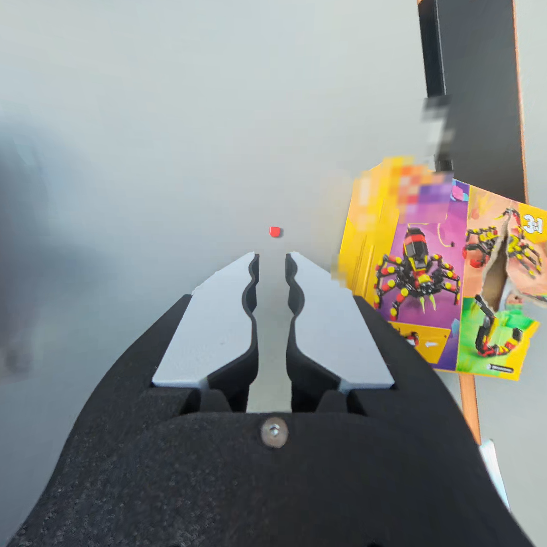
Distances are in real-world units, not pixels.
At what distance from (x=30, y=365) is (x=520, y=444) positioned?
48.1 cm

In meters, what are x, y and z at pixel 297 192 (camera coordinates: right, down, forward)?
(0.020, -0.066, 0.187)

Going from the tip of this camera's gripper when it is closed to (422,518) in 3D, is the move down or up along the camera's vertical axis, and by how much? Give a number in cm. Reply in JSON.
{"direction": "down", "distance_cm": 5.2}

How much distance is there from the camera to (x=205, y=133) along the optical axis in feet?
0.550

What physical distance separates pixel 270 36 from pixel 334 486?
255 millimetres

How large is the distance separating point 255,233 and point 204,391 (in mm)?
136

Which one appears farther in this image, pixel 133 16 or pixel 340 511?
pixel 133 16

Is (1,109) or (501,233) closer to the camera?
(1,109)

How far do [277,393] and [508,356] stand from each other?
19.2 cm

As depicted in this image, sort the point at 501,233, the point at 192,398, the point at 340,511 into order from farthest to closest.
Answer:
the point at 501,233 > the point at 192,398 > the point at 340,511

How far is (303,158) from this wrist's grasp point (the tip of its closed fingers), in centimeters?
9.7

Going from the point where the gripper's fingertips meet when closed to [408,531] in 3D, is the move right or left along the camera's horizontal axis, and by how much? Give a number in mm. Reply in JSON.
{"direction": "right", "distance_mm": 23}

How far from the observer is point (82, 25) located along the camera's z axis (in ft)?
0.479

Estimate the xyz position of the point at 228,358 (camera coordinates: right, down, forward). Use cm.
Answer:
(-1.4, 2.5, 6.9)

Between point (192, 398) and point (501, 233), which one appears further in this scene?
point (501, 233)

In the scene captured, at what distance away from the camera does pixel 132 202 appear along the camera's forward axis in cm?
16.0

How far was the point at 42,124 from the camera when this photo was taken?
0.145 metres

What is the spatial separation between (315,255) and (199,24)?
186 mm

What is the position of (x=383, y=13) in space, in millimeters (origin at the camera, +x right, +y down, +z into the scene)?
(92, -218, 192)

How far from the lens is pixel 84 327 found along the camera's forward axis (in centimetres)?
15.8

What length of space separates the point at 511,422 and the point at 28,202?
49.0 centimetres

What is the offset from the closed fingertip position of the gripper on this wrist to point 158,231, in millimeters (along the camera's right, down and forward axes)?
(-82, -20, 22)

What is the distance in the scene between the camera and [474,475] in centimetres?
4.7

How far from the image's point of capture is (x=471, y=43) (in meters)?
0.212

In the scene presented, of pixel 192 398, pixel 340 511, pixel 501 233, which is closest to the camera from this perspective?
pixel 340 511

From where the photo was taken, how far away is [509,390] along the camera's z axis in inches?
10.09

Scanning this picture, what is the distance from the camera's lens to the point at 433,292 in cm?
16.6
